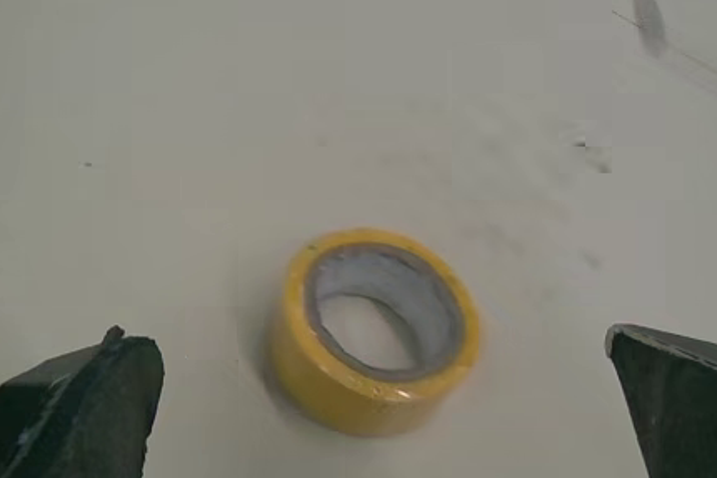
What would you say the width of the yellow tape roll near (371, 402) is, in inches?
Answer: Maybe 1.6 in.
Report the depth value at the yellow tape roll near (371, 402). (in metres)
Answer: Roughly 0.129 m.
